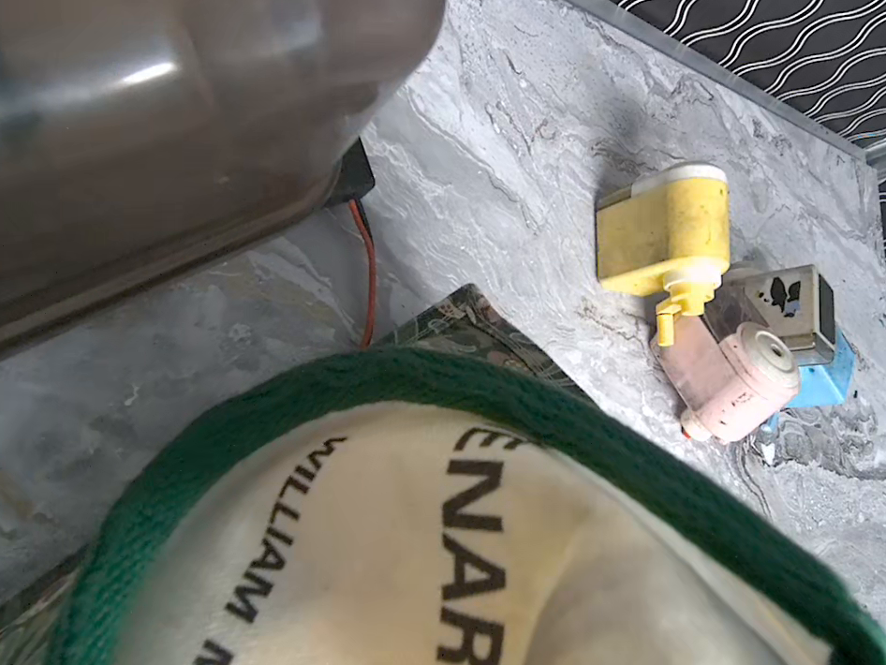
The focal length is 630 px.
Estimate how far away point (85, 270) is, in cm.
11.3
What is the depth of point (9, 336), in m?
0.120
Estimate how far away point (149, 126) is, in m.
0.083
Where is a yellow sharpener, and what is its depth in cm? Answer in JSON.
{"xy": [658, 222], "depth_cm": 39.9}
